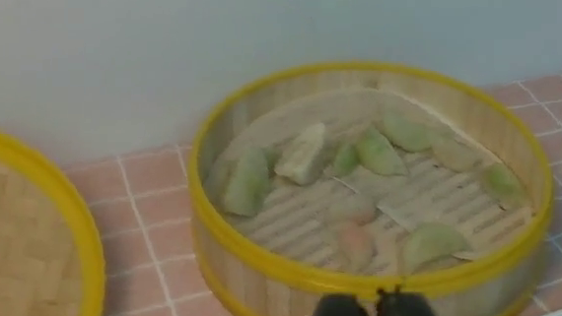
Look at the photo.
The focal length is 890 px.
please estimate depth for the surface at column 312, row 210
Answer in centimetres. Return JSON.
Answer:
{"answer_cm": 62.9}
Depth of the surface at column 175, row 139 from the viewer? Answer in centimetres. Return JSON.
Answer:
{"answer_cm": 74.7}
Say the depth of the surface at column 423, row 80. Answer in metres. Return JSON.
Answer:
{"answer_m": 0.711}
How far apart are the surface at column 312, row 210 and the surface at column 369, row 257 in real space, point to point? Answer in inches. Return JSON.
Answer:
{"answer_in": 2.7}
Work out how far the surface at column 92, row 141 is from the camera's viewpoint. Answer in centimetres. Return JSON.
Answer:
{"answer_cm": 72.2}
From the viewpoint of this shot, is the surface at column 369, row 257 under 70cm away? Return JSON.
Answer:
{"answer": true}
